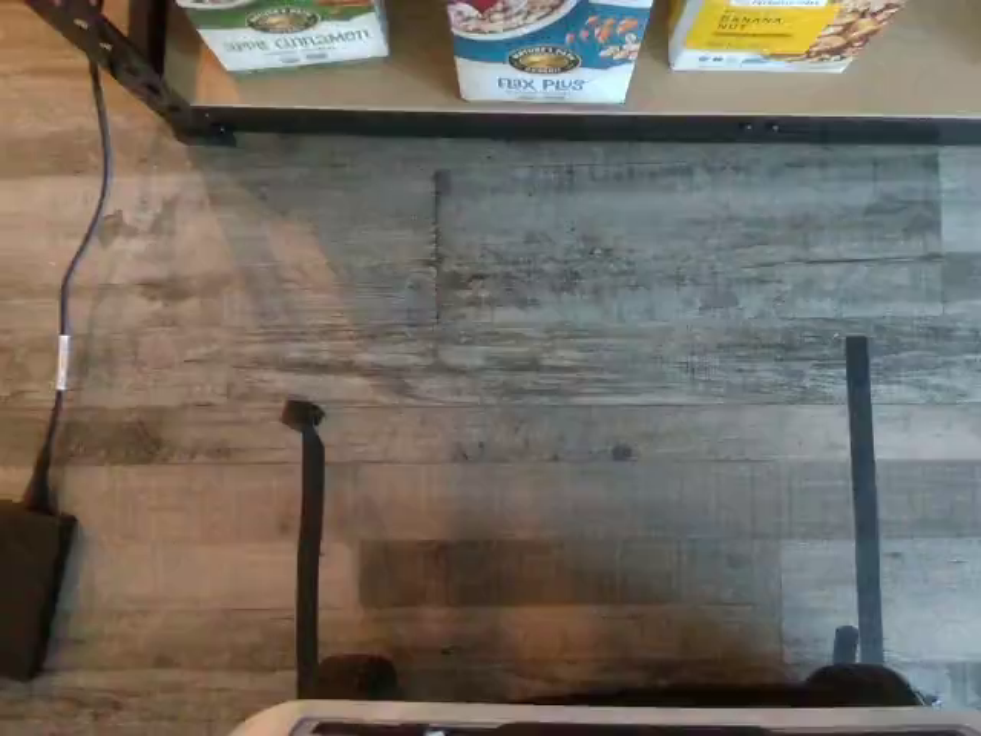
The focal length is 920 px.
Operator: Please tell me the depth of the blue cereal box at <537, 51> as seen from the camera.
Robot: 61.4 cm.
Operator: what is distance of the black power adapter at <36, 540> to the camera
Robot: 77.3 cm.
